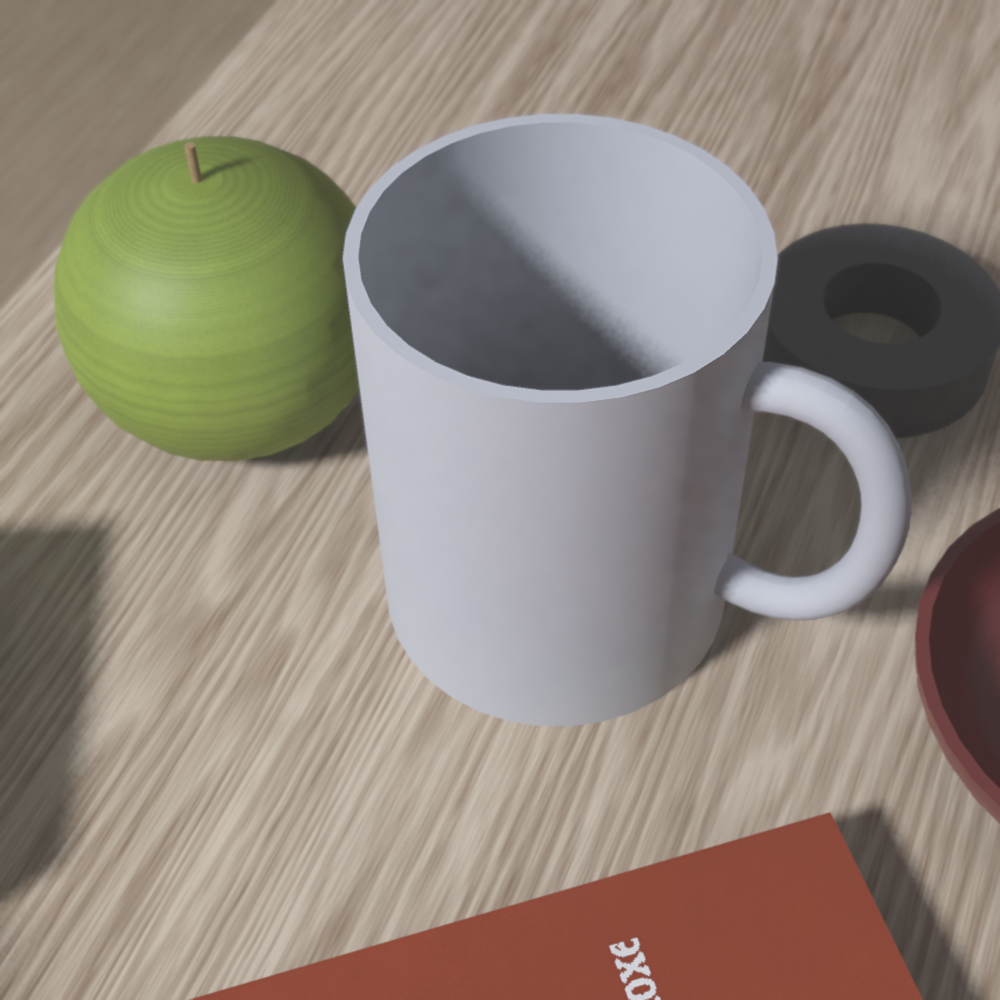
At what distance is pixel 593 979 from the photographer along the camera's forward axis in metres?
0.30

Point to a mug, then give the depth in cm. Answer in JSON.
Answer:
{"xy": [588, 490], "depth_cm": 29.4}

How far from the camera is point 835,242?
0.44 metres

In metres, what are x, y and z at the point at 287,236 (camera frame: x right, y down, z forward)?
(-0.050, -0.062, 0.364)

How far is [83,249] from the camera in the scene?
369mm

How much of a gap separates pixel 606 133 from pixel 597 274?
40 millimetres

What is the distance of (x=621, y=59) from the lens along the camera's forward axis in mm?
527

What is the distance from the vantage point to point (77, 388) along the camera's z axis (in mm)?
432

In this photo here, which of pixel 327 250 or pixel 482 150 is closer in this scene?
pixel 482 150

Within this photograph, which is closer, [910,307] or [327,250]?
[327,250]

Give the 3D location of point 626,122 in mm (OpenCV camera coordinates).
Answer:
(27, -80, 326)

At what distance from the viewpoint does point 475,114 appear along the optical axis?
0.51 metres

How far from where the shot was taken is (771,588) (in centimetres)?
34.6

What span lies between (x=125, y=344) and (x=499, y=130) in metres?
0.10

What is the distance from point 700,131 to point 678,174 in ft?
0.61

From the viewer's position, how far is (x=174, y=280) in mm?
356

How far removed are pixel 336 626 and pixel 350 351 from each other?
68mm

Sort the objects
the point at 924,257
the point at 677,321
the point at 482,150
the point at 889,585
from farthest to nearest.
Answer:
the point at 924,257 → the point at 889,585 → the point at 677,321 → the point at 482,150
